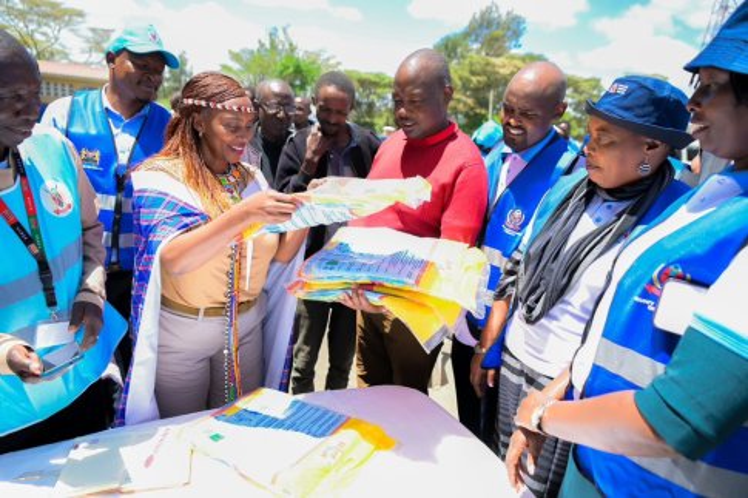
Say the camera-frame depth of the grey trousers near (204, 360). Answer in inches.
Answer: 53.8 inches
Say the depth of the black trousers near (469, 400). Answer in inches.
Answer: 70.8 inches
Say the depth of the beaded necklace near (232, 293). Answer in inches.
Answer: 52.0 inches
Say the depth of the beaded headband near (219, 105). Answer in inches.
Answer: 52.4 inches
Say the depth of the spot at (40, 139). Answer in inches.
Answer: 47.7 inches
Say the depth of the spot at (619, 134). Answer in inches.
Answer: 46.9 inches
